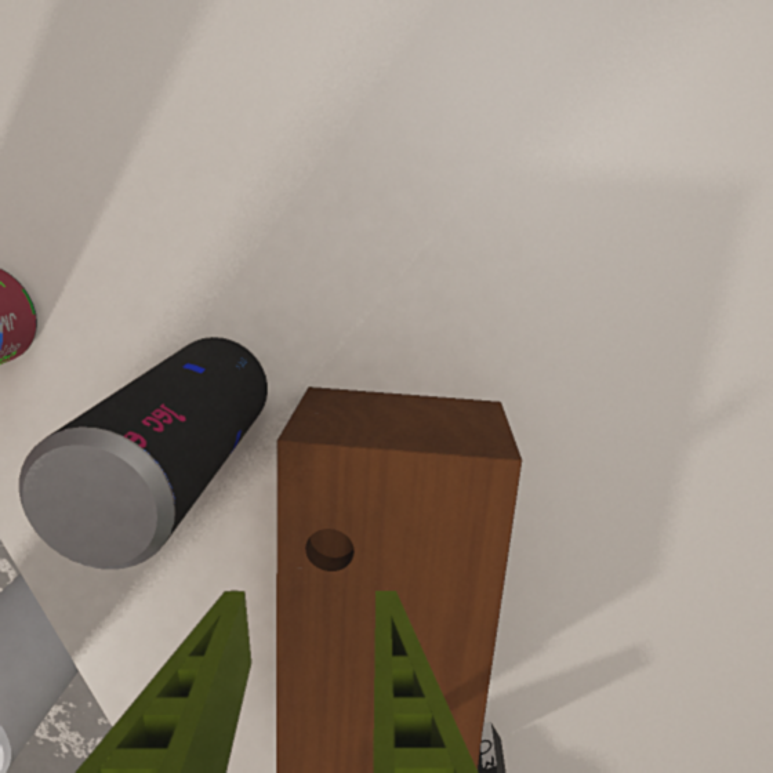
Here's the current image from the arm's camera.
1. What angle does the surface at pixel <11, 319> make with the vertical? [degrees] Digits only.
0
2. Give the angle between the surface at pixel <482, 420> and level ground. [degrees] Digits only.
90
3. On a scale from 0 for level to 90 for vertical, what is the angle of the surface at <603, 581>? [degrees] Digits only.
0
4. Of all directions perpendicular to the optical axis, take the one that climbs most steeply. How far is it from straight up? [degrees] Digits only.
71
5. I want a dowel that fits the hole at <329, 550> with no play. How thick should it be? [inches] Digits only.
0.9
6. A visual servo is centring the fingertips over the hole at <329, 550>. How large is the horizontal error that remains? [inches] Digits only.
3.0
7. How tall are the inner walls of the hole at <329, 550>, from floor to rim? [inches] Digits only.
0.4
